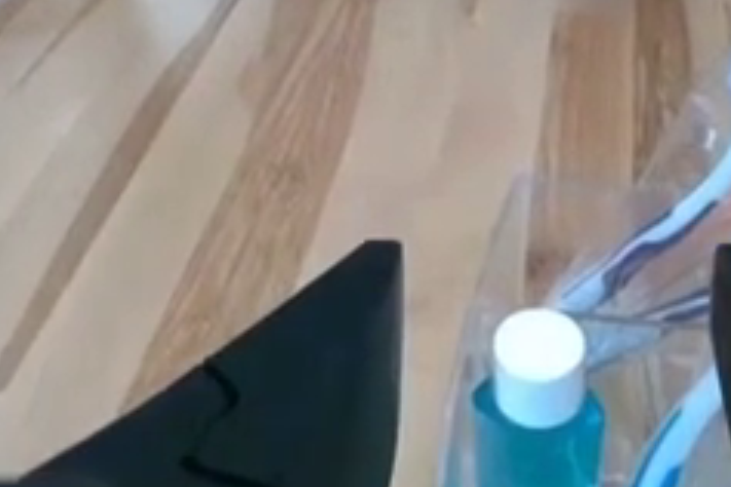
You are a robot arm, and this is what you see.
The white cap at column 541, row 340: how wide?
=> roughly 0.022 m
